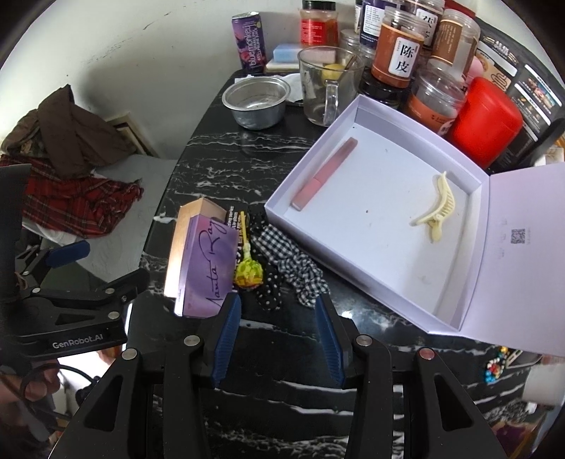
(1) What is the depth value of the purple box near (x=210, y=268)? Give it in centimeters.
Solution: 18.3 centimeters, roughly.
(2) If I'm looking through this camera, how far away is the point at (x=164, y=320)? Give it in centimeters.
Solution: The camera is 21.9 centimeters from the point at (x=164, y=320).
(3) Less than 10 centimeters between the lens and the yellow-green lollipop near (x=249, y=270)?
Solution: nope
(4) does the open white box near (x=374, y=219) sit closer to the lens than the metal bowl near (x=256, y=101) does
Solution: yep
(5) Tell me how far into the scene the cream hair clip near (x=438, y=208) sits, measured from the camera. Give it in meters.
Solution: 0.211 meters or so.
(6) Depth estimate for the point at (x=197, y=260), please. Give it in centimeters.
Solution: The camera is 17.5 centimeters from the point at (x=197, y=260).
